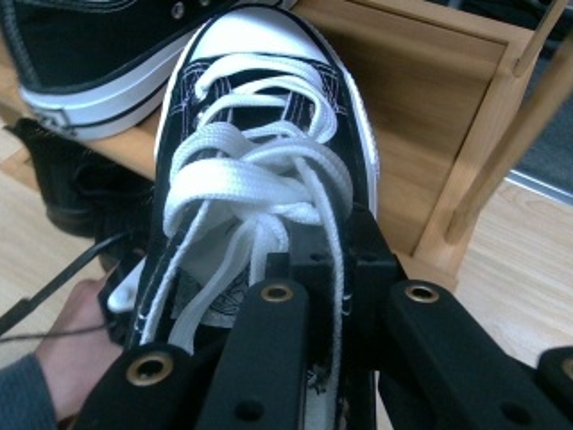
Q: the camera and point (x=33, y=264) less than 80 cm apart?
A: Yep
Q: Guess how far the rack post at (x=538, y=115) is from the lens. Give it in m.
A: 0.113 m
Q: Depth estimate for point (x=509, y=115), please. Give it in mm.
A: 222 mm
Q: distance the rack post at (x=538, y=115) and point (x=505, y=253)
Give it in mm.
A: 316 mm
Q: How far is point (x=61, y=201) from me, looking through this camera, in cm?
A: 35.1 cm
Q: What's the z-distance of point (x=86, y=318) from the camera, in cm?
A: 27.3 cm
